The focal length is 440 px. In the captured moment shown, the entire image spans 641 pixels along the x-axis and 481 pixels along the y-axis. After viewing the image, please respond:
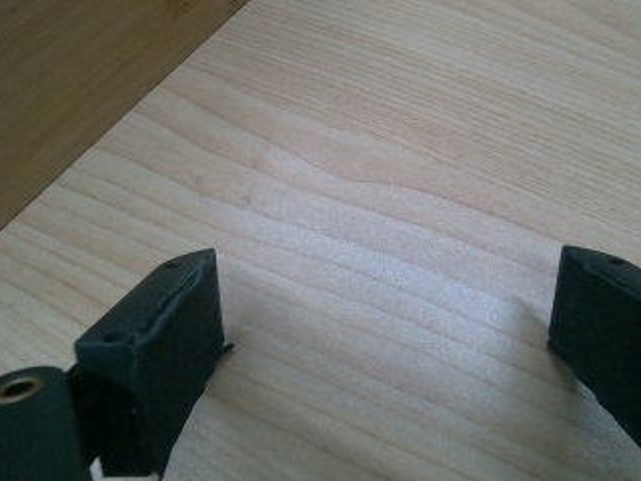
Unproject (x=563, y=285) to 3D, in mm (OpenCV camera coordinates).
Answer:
(46, 9, 80)

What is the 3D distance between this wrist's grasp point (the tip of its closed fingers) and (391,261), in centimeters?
0.3

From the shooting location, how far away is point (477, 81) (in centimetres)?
14.1

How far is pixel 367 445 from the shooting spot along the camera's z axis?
0.295ft

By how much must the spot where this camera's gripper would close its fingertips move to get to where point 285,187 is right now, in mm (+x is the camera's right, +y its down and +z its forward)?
(-26, -21, 12)

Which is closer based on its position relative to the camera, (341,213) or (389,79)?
(341,213)

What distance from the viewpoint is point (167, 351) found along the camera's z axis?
6.7cm

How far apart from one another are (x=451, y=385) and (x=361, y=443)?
0.023 meters

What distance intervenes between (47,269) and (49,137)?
0.120 feet

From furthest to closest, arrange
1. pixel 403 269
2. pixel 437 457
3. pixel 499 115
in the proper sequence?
pixel 499 115 > pixel 403 269 > pixel 437 457

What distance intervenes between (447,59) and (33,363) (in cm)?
14.9

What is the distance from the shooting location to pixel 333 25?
0.159 metres

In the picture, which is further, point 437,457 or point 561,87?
point 561,87

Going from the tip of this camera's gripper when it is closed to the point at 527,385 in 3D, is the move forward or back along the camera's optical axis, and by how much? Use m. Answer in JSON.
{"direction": "back", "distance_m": 0.018}

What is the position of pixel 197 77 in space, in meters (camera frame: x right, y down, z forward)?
(-0.041, -0.055, 0.148)

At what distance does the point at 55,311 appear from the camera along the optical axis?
10.9 cm

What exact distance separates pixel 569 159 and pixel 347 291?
0.256 feet

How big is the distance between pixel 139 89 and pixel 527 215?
0.124 m

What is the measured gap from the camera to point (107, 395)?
0.199 ft

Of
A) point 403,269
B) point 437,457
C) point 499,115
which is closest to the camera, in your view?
point 437,457

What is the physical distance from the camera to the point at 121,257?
0.116 metres

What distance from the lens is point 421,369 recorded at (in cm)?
9.7

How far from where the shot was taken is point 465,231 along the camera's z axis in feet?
0.373

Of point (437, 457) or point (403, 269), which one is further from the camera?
point (403, 269)

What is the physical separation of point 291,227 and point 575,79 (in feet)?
0.355

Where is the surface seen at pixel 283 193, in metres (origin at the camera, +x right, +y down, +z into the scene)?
(-0.010, -0.013, 0.123)

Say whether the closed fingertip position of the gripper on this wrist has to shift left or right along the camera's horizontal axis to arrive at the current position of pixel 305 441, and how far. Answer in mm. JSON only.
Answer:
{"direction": "left", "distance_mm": 19}
